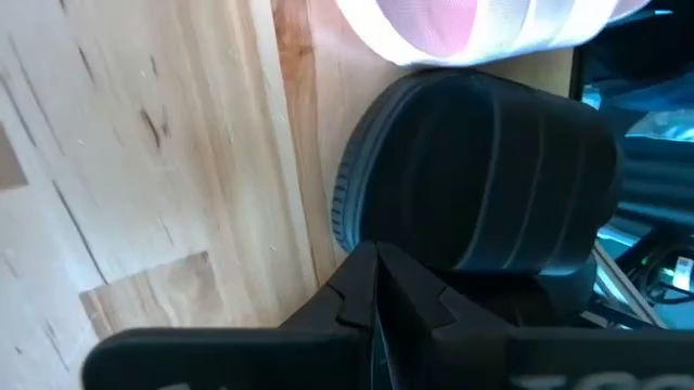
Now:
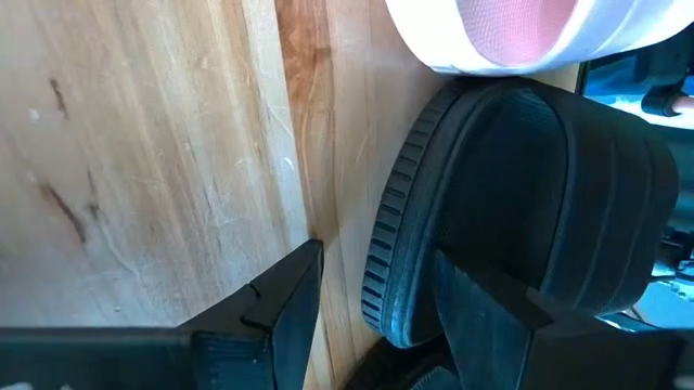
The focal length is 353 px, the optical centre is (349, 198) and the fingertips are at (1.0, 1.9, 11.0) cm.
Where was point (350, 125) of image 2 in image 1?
[329, 99]
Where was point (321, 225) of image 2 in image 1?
[305, 163]
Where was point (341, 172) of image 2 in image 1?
[321, 129]
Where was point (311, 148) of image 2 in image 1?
[299, 112]
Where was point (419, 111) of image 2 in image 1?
[380, 91]
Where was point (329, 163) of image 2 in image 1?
[312, 122]
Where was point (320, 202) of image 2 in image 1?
[305, 147]
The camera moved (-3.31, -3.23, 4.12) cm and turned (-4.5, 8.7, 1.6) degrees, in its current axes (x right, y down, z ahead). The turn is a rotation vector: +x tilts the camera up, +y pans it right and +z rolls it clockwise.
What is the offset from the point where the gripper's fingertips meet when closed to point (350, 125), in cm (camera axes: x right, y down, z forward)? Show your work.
Same point in image 1: (329, 99)
Lens distortion: small
With the camera's turn undone = (329, 99) rotated by (4.5, -8.7, -1.6) degrees = (270, 67)
Shift in x = 270 - 350 = -80 px
Pixels from centre = 270 - 349 = -79 px
Depth = (focal length * move right - pixels from centre * move ahead) / shift = (353 * (-3.31) - (-79) * 4.12) / (-80) = (-1168.43 - (-325.48)) / (-80) = -842.95 / (-80) = 10.5 cm
Right of the camera = (x - centre x) * depth / focal length = (350 - 349) * 10.5 / 353 = 0.0 cm
Down from the camera = (y - centre y) * depth / focal length = (125 - 198) * 10.5 / 353 = -2.2 cm
Offset = (right, down, depth) - fingertips = (0.0, -2.2, 10.5) - (1.0, 1.9, 11.0) = (-1.0, -4.1, -0.5) cm
Between the fingers? no
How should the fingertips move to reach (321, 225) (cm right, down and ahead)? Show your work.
Same point in image 1: (305, 163)
Lens distortion: small
With the camera's turn undone = (305, 163) rotated by (4.5, -8.7, -1.6) degrees = (247, 135)
Shift in y = 135 - 225 = -90 px
Pixels from centre = 135 - 198 = -63 px
Depth = (focal length * move down - pixels from centre * move ahead) / shift = (353 * (-3.23) - (-63) * 4.12) / (-90) = (-1140.19 - (-259.56)) / (-90) = -880.63 / (-90) = 9.8 cm
Right of the camera = (x - centre x) * depth / focal length = (321 - 349) * 9.8 / 353 = -0.8 cm
Down from the camera = (y - centre y) * depth / focal length = (225 - 198) * 9.8 / 353 = 0.7 cm
Offset = (right, down, depth) - fingertips = (-0.8, 0.7, 9.8) - (1.0, 1.9, 11.0) = (-1.8, -1.2, -1.2) cm
Between the fingers? maybe
